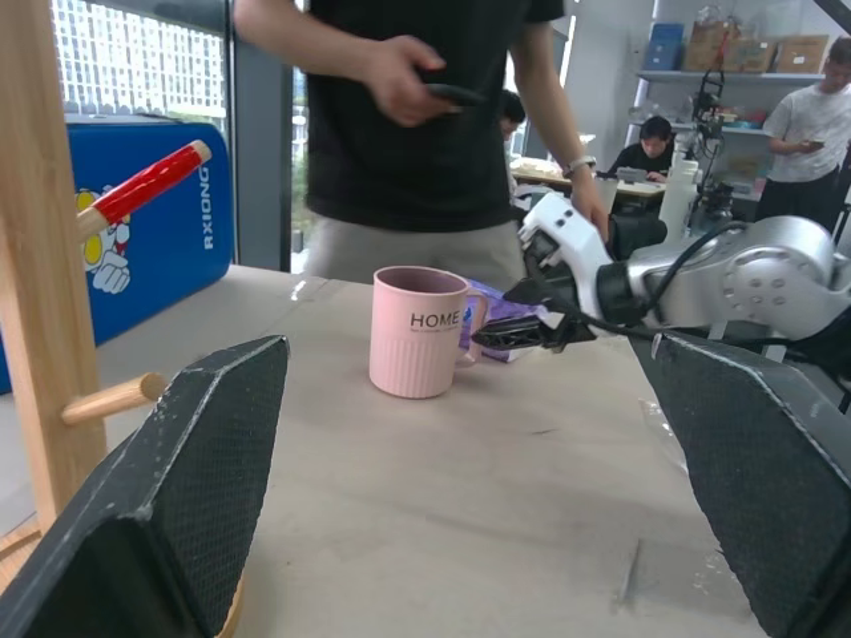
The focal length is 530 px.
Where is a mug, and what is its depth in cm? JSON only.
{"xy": [416, 332], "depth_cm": 40.4}
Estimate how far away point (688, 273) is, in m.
0.344
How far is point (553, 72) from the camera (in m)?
0.885
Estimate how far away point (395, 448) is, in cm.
36.6
